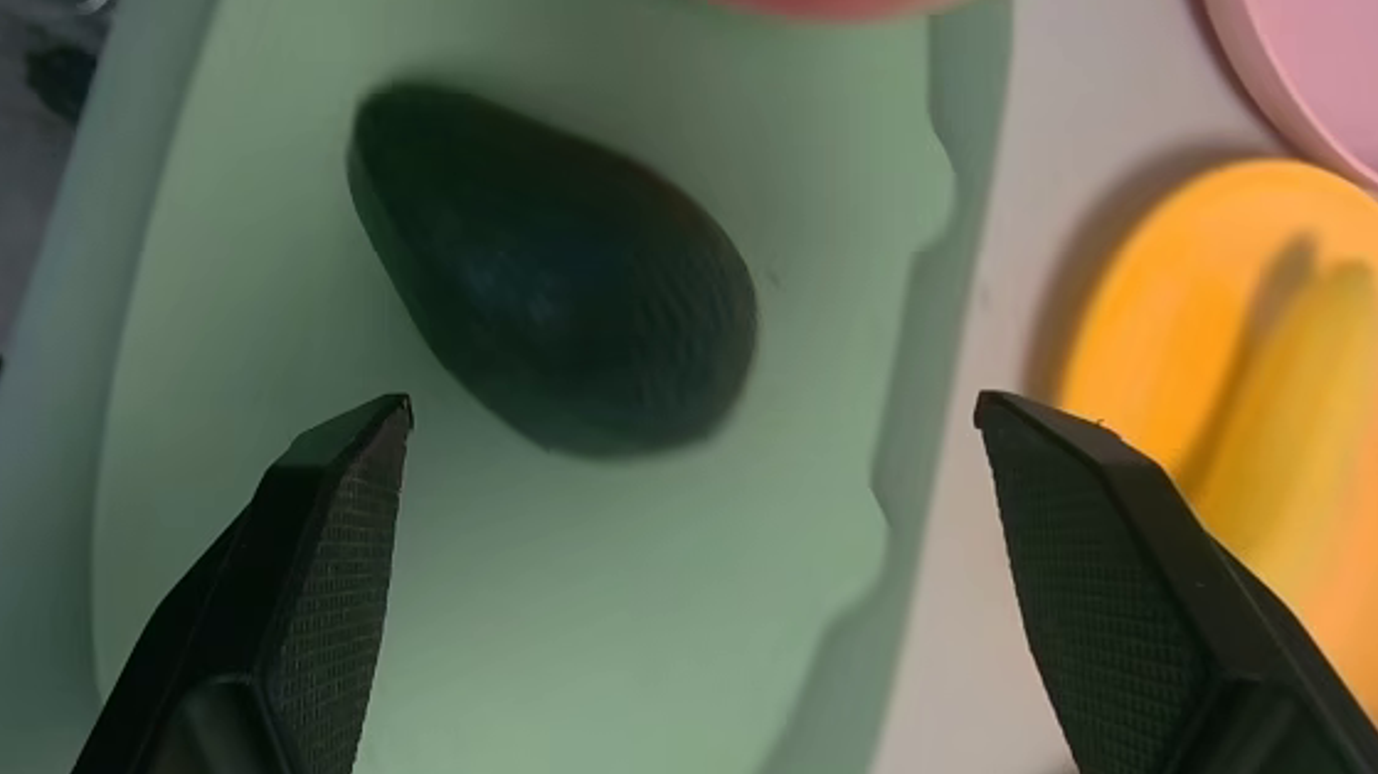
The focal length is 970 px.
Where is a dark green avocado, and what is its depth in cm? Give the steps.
Position in the image: (565, 282)
Edge pixels: (350, 185), (743, 381)
Size in pixels = sqrt((743 - 350)^2 + (381 - 185)^2) = 439 px
Real size: about 9.3 cm
Depth = focal length * real size / size in pixels = 970 * 9.3 / 439 = 20.5 cm
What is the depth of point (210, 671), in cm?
7.7
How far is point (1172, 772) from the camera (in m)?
0.082
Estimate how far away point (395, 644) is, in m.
0.198
